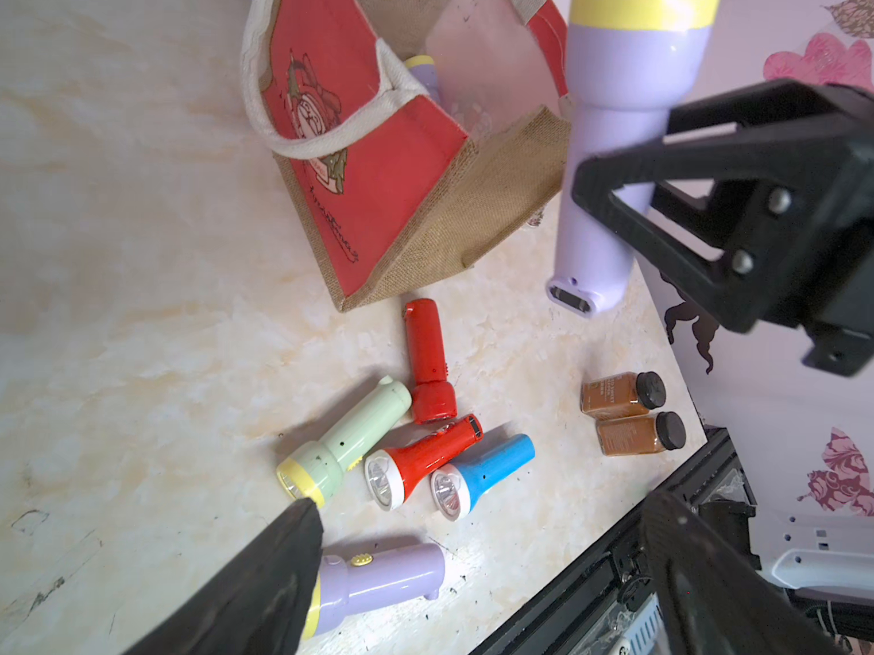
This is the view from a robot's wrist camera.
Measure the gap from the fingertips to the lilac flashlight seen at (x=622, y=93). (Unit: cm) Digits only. 13.1
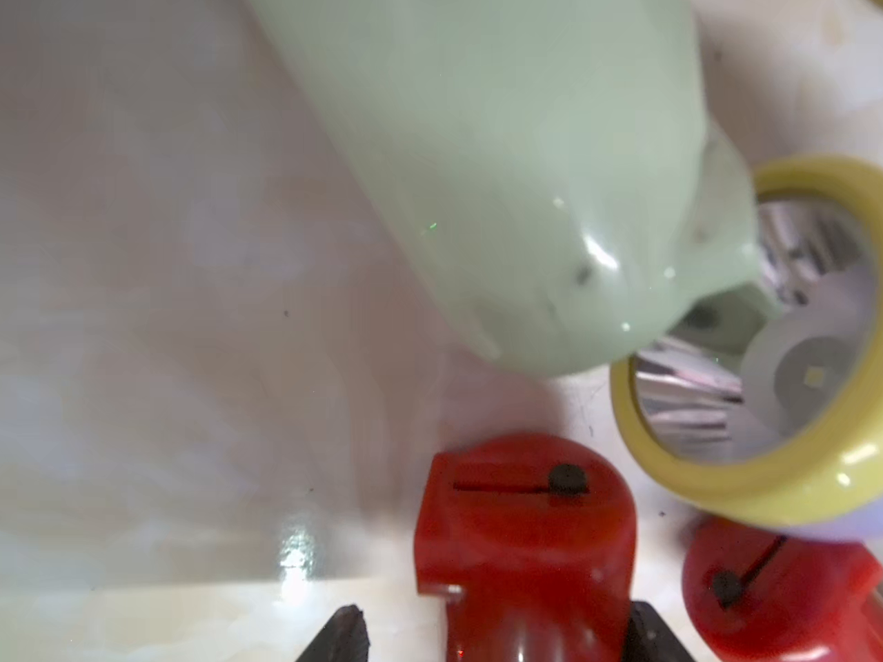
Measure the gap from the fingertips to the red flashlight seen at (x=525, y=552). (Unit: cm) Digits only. 3.7
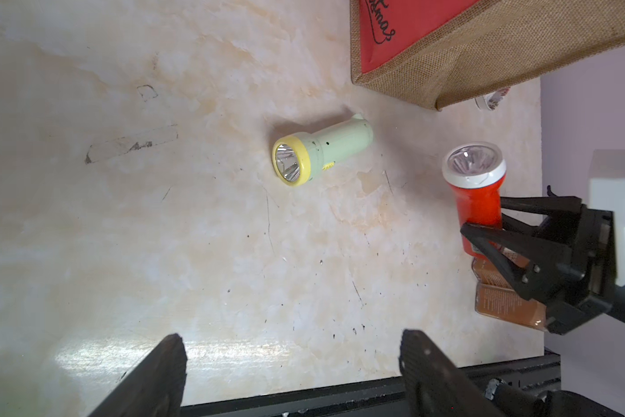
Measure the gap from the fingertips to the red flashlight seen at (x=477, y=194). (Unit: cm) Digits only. 23.4
